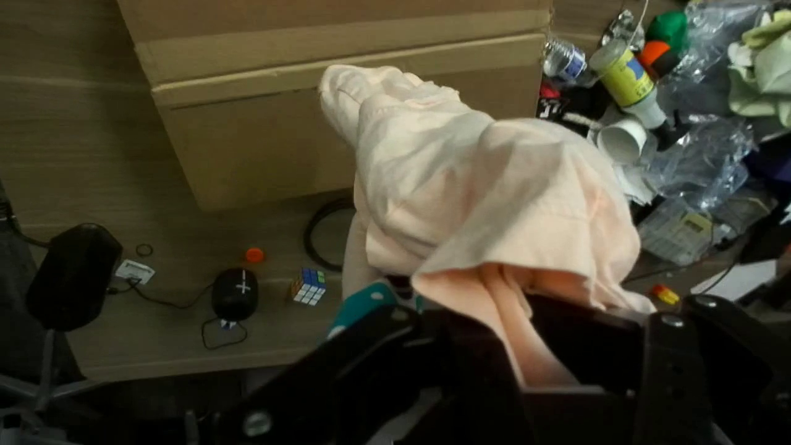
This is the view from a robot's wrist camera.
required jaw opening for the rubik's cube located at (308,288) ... 7.9 centimeters
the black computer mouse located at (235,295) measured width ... 9.5 centimeters
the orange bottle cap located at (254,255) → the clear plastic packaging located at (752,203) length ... 116.2 centimeters
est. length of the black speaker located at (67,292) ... 19.9 centimeters
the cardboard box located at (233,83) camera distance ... 50.2 centimeters
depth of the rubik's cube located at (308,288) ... 103.5 centimeters
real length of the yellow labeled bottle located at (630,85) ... 19.6 centimeters
